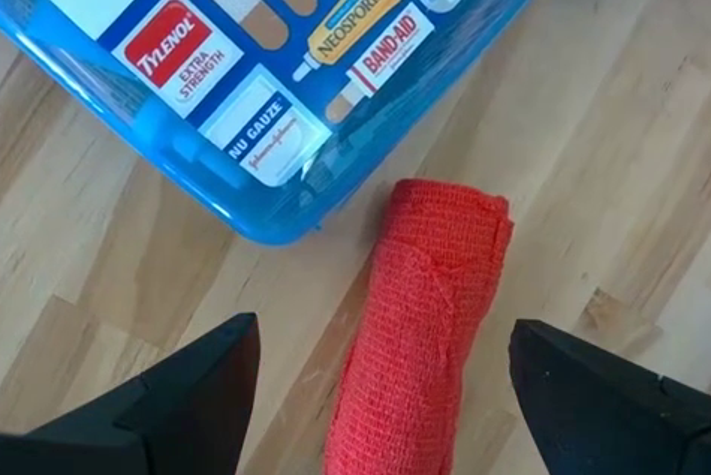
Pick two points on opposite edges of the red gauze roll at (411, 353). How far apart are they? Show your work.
Physical size ≈ 4.0 cm
Opposite edges: (353, 338), (465, 367)
Size in pixels = √((465 − 353)² + (367 − 338)²) = 116 px
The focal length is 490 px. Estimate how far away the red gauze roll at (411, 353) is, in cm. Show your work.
Depth = focal length × physical size ÷ size in pixels = 490 × 4.0 ÷ 116 = 16.9 cm
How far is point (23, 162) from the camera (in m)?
0.161
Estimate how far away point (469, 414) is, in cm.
21.2
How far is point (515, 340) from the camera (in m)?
0.103
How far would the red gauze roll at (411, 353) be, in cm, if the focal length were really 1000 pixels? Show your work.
Depth = focal length × physical size ÷ size in pixels = 1000 × 4.0 ÷ 116 = 34.5 cm
